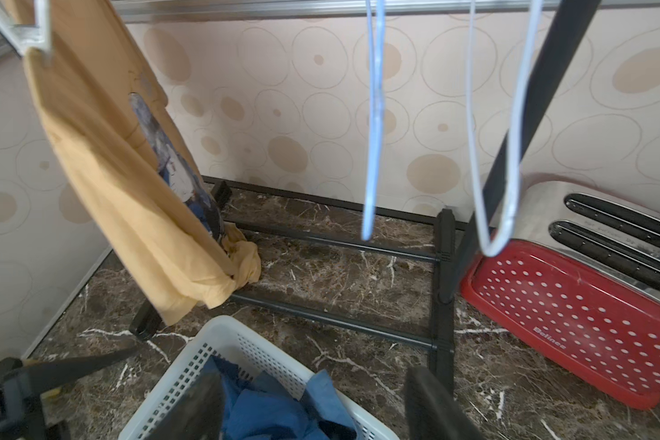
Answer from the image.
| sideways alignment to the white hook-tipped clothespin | Left 0.199 m |
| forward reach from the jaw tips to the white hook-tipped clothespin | 0.169 m |
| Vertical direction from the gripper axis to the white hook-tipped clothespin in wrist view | Up |
